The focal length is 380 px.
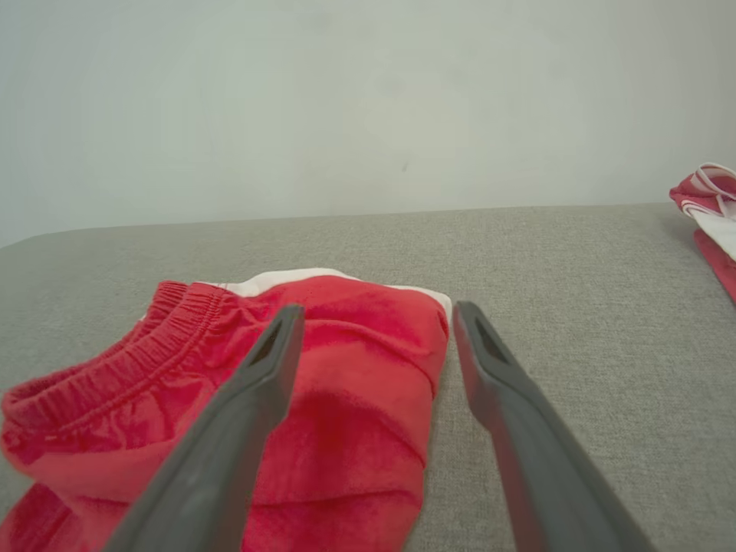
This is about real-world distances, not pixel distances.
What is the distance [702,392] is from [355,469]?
6.51 inches

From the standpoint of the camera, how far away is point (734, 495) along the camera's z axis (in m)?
0.123

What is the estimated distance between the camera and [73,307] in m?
0.319

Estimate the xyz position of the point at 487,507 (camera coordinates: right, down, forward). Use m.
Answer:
(0.047, 0.091, 0.138)

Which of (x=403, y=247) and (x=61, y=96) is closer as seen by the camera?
(x=403, y=247)

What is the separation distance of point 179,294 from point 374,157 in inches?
15.48

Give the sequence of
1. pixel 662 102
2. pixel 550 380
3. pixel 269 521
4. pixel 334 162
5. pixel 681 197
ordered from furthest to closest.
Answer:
pixel 334 162 → pixel 662 102 → pixel 681 197 → pixel 550 380 → pixel 269 521

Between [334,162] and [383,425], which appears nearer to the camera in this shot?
[383,425]

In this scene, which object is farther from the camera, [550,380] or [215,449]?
[550,380]

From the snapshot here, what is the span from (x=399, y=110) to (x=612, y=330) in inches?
15.64

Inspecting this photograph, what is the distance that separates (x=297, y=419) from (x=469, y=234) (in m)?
0.239

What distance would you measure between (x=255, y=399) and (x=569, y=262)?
0.815 feet

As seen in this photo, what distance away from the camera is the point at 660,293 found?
0.218m

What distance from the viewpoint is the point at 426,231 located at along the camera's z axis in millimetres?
340

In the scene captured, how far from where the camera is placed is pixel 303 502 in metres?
0.122

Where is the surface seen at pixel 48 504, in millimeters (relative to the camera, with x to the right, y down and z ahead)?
(-125, 89, 142)

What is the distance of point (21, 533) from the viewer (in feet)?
0.436

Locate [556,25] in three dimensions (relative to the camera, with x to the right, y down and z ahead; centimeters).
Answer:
(20.7, -27.5, 41.3)

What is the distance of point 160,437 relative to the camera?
137mm

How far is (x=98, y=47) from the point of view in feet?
1.801

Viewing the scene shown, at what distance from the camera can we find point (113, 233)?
47.5 cm

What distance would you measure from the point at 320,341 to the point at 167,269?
0.255 m

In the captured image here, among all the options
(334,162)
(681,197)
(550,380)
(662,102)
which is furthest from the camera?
(334,162)
